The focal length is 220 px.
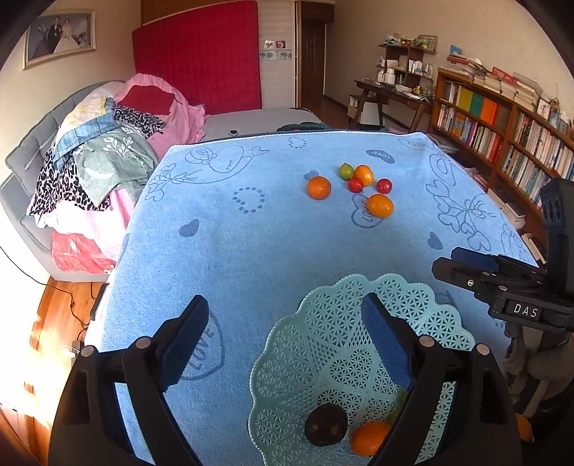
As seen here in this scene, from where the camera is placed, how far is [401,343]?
0.070 meters

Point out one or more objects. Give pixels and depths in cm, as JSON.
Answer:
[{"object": "blue patterned towel", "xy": [233, 251], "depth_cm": 27.8}, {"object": "dark brown fruit", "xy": [325, 424], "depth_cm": 12.4}, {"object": "desk", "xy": [390, 93], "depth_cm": 160.8}, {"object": "pale teal lattice basket", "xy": [359, 344], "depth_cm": 19.8}]

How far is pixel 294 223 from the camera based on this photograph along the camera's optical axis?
0.315m

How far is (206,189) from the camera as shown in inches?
14.45

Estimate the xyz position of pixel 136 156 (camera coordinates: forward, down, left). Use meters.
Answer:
(0.756, -0.351, 0.645)

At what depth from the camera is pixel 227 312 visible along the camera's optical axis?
0.222m

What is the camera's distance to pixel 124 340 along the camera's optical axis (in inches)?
7.21

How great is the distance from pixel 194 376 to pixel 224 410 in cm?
4.5

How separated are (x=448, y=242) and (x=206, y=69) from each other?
320.6 cm

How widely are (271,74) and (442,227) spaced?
10.851 ft

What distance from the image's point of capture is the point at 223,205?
341 millimetres

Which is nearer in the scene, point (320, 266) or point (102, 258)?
point (320, 266)

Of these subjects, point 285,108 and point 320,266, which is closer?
point 320,266

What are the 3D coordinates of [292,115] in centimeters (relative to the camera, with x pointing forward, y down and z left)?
(184.9, -113.0, -6.8)

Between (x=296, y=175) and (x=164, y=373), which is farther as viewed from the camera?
(x=296, y=175)

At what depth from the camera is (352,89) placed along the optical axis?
3157 millimetres

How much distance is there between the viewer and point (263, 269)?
0.859 feet

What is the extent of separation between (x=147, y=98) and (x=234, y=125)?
30.95 inches
